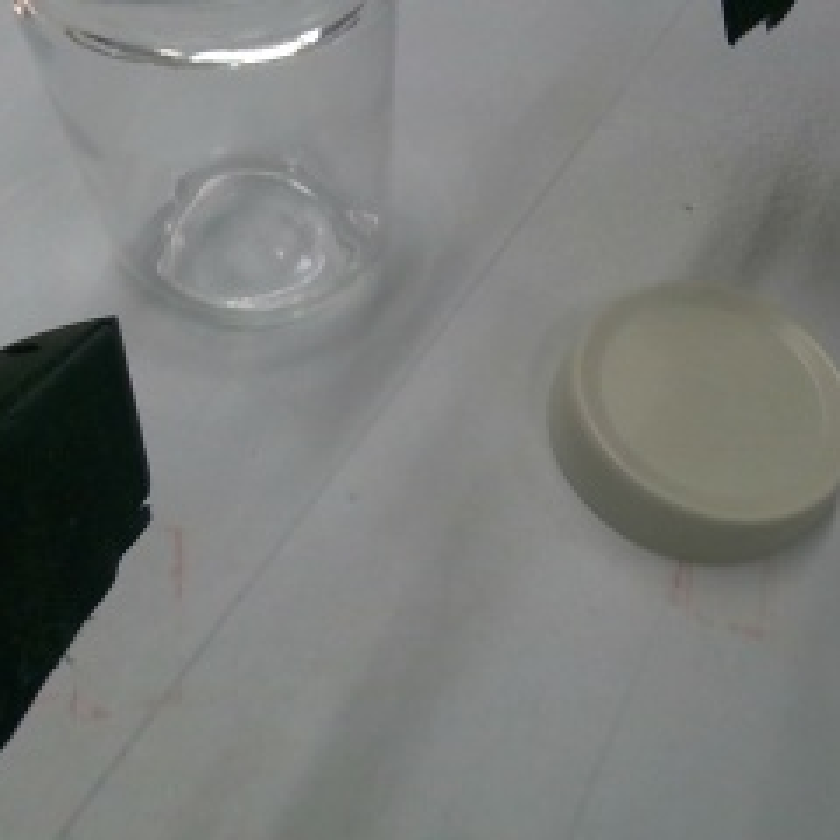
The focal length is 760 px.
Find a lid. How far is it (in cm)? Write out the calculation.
Position in the image: (712, 418)
Endpoints: (581, 344), (828, 509)
Size in the image = √((828 − 581)² + (509 − 344)²) = 297 px
Actual size ≈ 7.7 cm
Distance from the camera = focal length × actual size / size in the image = 760 × 7.7 / 297 = 19.7 cm
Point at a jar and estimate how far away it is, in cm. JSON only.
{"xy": [232, 159], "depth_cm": 18.5}
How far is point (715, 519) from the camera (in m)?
0.19
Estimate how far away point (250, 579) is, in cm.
18.6
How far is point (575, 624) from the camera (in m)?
0.19
